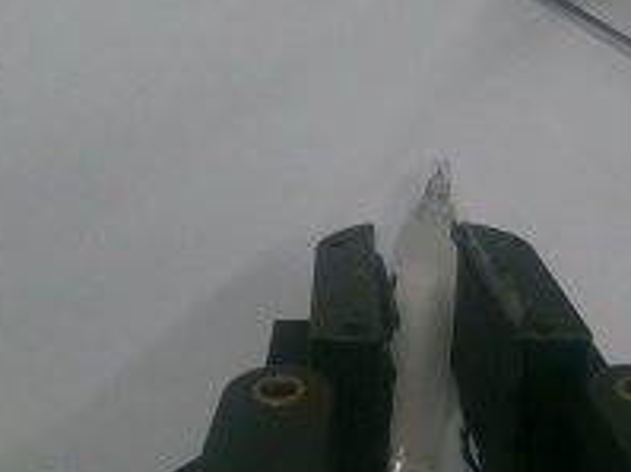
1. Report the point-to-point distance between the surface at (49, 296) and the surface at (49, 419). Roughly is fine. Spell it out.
Two centimetres
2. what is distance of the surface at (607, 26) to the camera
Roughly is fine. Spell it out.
Fifteen centimetres
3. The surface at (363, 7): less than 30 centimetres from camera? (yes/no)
Yes
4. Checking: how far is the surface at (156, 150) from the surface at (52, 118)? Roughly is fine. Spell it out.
Two centimetres
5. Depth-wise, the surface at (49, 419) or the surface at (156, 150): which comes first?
The surface at (49, 419)
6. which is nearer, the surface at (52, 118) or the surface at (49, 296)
The surface at (49, 296)
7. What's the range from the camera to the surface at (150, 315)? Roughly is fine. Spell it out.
Eleven centimetres
